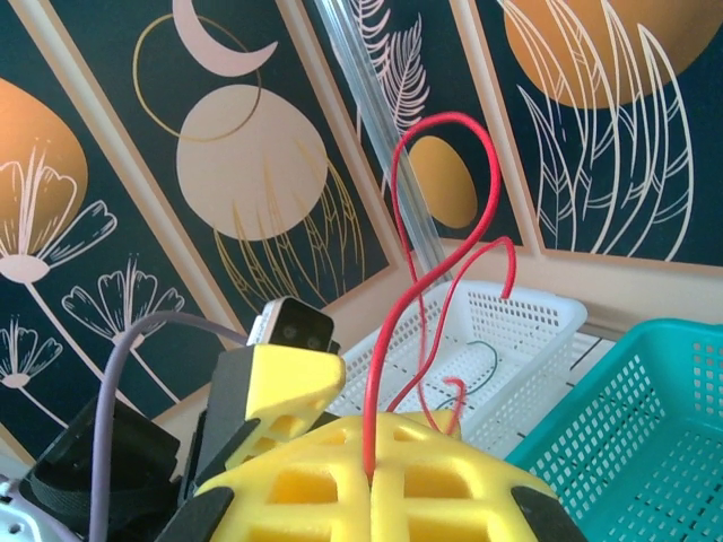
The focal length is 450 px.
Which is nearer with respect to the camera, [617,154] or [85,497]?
[85,497]

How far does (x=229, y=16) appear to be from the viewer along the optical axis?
0.693 metres

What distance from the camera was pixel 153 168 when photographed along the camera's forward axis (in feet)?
2.194

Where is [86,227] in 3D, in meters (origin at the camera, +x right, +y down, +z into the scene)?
(-0.394, -0.069, 0.635)

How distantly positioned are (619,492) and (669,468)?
0.055 meters

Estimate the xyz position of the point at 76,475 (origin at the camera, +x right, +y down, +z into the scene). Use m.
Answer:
(-0.149, 0.104, 0.230)

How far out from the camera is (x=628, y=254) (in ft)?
1.858

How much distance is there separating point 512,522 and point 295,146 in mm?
773

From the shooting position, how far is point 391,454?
7.3 centimetres

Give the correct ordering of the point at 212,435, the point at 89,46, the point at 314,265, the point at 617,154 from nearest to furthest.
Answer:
the point at 212,435, the point at 617,154, the point at 89,46, the point at 314,265

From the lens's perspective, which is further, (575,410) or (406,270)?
(406,270)

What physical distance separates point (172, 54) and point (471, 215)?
53.9cm

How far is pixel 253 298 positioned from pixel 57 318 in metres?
0.287

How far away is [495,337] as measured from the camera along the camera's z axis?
0.691m

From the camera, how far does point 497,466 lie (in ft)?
0.224

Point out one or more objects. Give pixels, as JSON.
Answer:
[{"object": "red cable", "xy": [453, 116]}]

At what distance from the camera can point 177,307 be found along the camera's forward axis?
2.343 feet

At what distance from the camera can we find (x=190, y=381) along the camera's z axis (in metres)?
0.736
